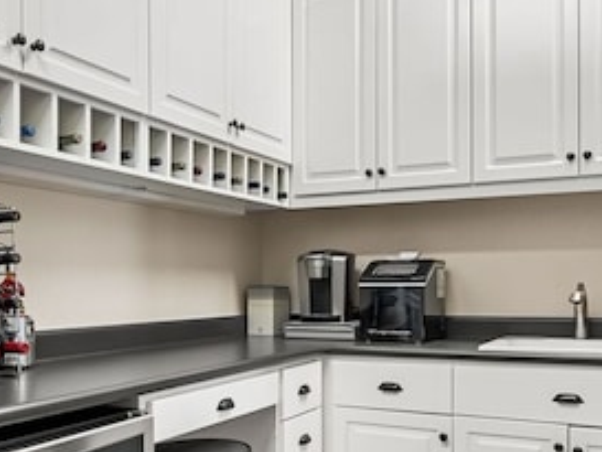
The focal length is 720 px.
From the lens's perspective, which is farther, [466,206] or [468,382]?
[466,206]

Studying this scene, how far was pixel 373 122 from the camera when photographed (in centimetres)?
306

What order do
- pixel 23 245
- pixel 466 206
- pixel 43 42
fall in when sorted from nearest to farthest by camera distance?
pixel 43 42 < pixel 23 245 < pixel 466 206

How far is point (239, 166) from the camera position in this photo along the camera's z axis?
289 centimetres

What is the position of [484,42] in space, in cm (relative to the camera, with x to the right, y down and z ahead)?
(70, -69, 288)

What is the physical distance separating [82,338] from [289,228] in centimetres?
141

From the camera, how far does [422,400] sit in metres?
2.54

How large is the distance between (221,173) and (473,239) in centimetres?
115

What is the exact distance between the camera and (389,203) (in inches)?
126

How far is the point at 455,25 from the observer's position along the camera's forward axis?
2.93 metres

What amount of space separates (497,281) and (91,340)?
1.71 metres

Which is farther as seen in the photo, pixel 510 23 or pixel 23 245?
pixel 510 23

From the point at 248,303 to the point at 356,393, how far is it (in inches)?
34.1

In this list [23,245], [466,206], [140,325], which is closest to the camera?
[23,245]

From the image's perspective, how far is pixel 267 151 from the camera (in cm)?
299

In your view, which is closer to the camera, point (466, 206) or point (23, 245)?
point (23, 245)

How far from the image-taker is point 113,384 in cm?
169

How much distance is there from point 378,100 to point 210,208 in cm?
83

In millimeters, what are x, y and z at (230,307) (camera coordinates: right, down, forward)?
(-330, 387, 3338)

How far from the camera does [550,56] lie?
9.10ft

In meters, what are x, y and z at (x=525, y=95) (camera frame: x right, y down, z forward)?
(0.85, -0.48, 2.81)

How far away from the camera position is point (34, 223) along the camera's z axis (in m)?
2.27

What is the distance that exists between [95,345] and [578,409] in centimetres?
163
